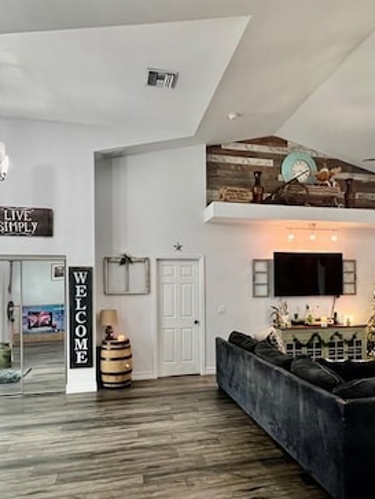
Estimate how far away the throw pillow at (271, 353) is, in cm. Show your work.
Edge pixels: (255, 345), (291, 363)
Physical span ≈ 39.7 cm
Apparent span = √((291 − 255)² + (363 − 345)²) = 40 px
Focal length ≈ 380 px
Depth = focal length × physical span / apparent span = 380 × 39.7 / 40 = 377.2 cm
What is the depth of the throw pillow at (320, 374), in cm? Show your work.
Edge pixels: (292, 361), (341, 385)
Physical span ≈ 41.2 cm
Apparent span = √((341 − 292)² + (385 − 361)²) = 55 px
Depth = focal length × physical span / apparent span = 380 × 41.2 / 55 = 284.7 cm
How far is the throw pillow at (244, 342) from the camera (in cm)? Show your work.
Edge pixels: (229, 334), (255, 346)
Physical span ≈ 35.7 cm
Apparent span = √((255 − 229)² + (346 − 334)²) = 29 px
Depth = focal length × physical span / apparent span = 380 × 35.7 / 29 = 467.8 cm
